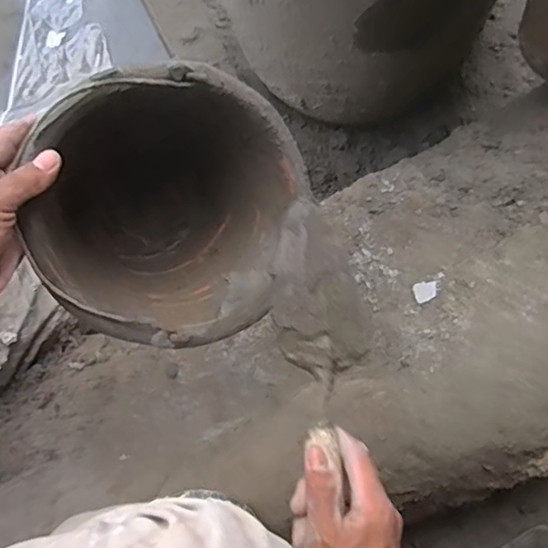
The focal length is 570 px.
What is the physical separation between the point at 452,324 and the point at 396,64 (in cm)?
43.0

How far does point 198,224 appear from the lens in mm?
668

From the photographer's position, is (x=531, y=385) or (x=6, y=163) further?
(x=531, y=385)

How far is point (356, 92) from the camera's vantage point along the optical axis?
964 millimetres

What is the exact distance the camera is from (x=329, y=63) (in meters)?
0.887

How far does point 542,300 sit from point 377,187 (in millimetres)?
292

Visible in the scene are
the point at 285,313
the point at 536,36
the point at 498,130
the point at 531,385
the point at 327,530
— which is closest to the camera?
the point at 327,530

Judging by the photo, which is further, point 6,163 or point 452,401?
point 452,401

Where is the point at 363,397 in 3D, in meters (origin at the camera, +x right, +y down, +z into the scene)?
(0.101, 0.138, 0.638)

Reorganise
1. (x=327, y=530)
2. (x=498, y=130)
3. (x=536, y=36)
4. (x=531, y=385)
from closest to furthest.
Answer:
(x=327, y=530)
(x=531, y=385)
(x=536, y=36)
(x=498, y=130)

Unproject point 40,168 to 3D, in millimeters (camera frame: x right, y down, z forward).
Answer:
(-176, -80, 439)

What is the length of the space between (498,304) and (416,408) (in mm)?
157

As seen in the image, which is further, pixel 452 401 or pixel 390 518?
pixel 452 401

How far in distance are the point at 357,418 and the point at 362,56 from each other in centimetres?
53.4

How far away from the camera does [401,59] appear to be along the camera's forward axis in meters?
0.851

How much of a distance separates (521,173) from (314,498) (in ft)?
1.720

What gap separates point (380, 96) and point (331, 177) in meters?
0.265

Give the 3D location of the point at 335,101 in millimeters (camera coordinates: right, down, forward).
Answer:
(113, -312, 1028)

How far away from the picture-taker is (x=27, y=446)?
0.794 metres

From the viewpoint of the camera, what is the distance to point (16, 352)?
0.893 m

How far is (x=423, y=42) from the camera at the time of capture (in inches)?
32.01

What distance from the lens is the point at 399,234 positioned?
78.5 centimetres

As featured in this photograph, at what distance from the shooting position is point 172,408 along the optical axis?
0.748 metres
